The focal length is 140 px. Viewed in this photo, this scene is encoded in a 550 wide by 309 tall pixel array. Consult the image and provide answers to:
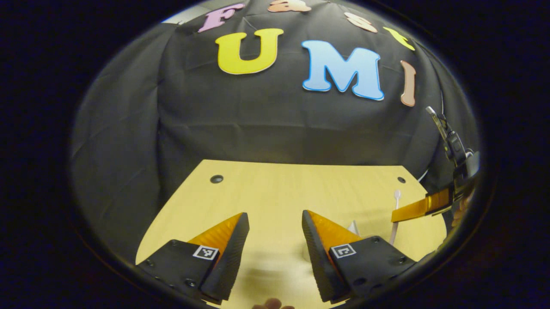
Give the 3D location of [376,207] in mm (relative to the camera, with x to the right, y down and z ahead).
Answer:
(349, 203, 339)

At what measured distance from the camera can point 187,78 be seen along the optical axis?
21.54 inches

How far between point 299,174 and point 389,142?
55.8 cm

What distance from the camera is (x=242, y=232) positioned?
0.374ft

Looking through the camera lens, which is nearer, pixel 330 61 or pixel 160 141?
pixel 330 61

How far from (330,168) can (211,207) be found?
55.1cm

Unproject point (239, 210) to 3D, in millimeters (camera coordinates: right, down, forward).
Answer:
(-116, 203, 398)

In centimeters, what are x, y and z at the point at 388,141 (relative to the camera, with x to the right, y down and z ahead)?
(62.3, -9.0, 55.0)

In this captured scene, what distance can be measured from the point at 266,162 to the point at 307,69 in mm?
572

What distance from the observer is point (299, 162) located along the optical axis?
681 millimetres

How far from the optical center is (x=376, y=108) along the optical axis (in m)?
0.495

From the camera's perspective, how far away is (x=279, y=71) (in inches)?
20.66

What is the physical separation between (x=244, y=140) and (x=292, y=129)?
0.822 feet

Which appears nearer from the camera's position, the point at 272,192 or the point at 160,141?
the point at 272,192

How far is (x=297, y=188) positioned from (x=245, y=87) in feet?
1.878

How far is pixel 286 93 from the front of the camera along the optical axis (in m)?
0.562

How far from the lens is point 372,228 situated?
0.270m

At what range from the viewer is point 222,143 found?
699mm

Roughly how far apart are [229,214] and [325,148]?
52.9 centimetres

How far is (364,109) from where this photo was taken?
0.512 meters
